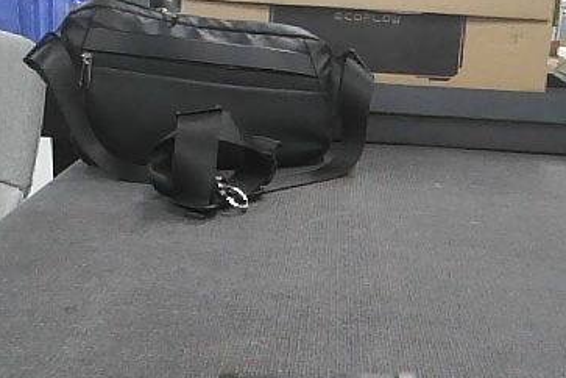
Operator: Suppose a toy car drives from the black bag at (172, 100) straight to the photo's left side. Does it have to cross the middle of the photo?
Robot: No
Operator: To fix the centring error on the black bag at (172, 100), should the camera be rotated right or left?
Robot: Left
